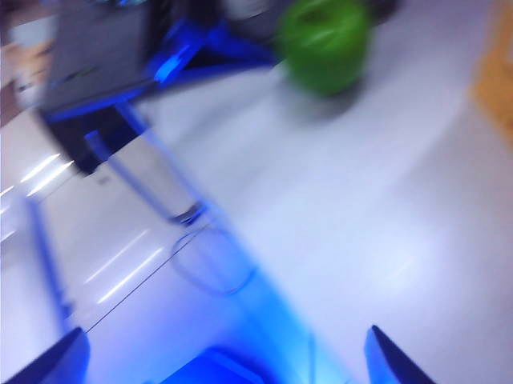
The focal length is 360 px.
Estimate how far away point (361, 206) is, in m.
0.286
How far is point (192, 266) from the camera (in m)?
1.141
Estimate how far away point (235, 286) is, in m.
1.078
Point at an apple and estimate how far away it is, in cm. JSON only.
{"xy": [325, 45], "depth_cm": 28.7}
